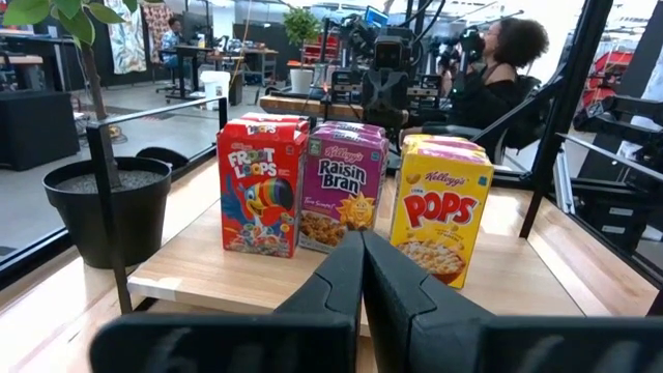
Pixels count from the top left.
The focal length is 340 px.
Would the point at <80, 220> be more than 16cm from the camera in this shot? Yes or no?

yes

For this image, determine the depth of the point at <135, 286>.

0.288m

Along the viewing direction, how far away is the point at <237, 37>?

4.498m

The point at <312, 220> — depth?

0.344m

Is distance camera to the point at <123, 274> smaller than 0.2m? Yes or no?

no

